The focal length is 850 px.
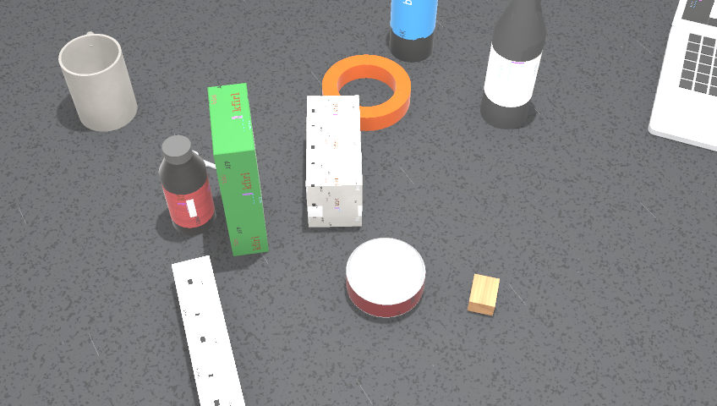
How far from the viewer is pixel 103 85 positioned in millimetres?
1010

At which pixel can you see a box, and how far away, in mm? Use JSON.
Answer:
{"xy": [238, 167], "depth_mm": 836}

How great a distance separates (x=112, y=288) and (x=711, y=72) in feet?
2.646

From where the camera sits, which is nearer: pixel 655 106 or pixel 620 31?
pixel 655 106

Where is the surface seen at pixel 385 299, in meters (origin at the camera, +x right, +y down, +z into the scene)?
(0.029, 0.100, 0.880)

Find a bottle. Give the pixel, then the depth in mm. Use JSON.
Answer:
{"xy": [186, 187], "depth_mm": 902}

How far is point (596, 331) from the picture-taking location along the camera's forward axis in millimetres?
898

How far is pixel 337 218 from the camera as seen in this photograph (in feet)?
3.169

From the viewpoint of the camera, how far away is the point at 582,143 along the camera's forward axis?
106.0 cm

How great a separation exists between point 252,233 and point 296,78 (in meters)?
0.286

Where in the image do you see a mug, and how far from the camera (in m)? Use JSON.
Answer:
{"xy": [101, 90], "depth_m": 1.013}

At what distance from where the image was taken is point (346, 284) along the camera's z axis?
932 mm

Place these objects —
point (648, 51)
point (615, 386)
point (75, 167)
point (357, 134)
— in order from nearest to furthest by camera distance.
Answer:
point (615, 386), point (357, 134), point (75, 167), point (648, 51)

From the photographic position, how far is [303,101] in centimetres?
110.1

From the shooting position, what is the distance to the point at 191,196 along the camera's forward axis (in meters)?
0.917

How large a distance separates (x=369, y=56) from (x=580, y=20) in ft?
1.039

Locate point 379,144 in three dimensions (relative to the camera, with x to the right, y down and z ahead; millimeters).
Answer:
(26, -73, 1057)

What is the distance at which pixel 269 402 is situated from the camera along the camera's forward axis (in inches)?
33.35

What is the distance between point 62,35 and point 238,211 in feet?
1.537

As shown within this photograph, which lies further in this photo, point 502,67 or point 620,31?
point 620,31
